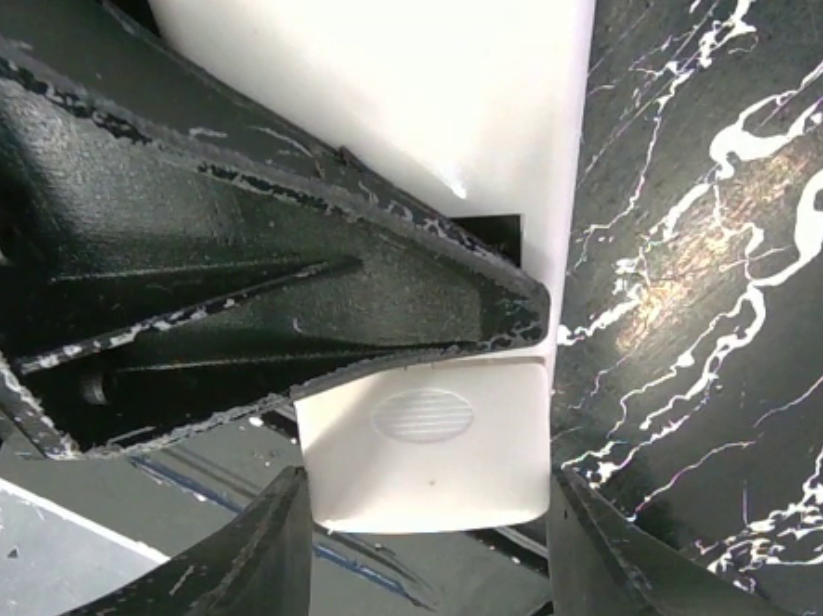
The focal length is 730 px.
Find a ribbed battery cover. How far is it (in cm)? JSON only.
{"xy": [424, 427], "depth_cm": 14.2}
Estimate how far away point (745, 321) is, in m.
0.30
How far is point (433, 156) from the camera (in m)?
0.10
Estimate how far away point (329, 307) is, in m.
0.11
